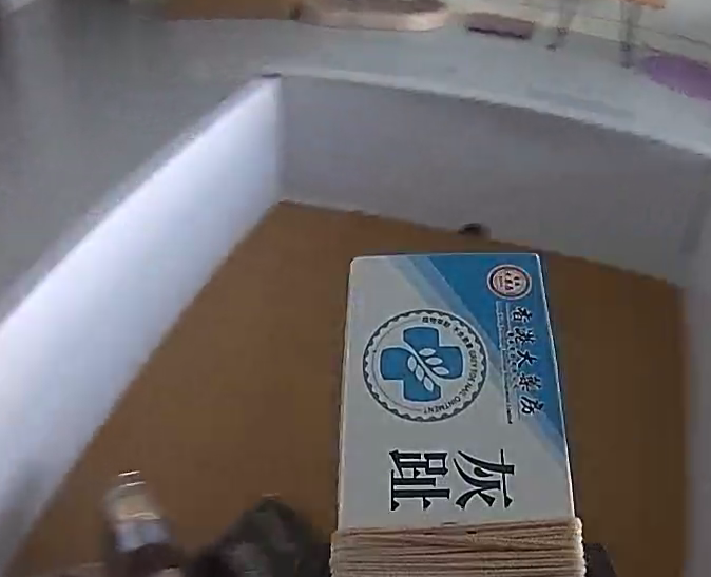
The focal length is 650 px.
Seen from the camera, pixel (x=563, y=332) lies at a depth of 1.2 ft.
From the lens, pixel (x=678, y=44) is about 8.2 ft away.
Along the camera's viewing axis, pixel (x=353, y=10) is 8.4 ft out.
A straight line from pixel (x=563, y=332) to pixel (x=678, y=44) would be 8.9 ft long.
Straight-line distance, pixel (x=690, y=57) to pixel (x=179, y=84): 6.9 ft.
